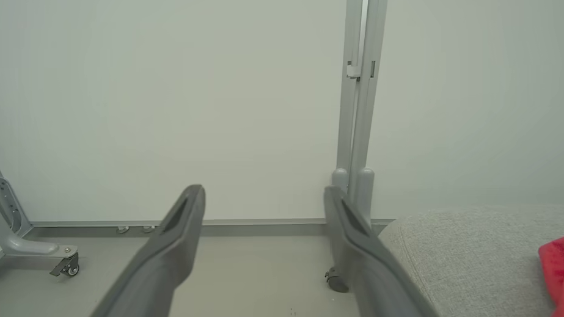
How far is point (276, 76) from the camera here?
27.15 inches

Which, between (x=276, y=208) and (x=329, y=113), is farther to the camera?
(x=276, y=208)

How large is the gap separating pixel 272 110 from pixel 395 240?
415 mm

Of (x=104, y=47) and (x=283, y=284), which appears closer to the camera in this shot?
(x=104, y=47)

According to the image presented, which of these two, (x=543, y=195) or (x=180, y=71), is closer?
(x=180, y=71)

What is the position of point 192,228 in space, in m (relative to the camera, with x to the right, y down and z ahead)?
(-0.028, 0.022, 0.090)

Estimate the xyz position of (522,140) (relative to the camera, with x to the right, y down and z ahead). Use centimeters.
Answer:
(57.3, -4.3, 75.7)

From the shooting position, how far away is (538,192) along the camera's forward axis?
81.8 centimetres

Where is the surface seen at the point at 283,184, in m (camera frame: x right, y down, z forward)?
(0.004, 0.070, 0.807)

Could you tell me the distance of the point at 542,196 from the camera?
825mm

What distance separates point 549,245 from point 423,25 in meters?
0.494

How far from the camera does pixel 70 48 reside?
64.1 centimetres

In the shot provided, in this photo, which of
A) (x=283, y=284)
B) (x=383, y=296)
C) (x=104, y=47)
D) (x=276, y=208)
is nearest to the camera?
(x=383, y=296)

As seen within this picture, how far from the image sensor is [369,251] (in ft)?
0.267

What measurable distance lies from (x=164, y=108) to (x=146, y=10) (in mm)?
216

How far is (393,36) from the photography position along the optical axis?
25.91 inches

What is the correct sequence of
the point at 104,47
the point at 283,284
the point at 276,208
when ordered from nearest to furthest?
1. the point at 104,47
2. the point at 283,284
3. the point at 276,208

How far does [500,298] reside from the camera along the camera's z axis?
0.299 meters

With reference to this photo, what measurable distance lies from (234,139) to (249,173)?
0.336 feet

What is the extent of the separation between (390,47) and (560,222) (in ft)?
1.429

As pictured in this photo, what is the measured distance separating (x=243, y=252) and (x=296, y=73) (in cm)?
50.6

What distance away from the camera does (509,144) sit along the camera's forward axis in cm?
76.0

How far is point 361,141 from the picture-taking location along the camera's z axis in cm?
75.6
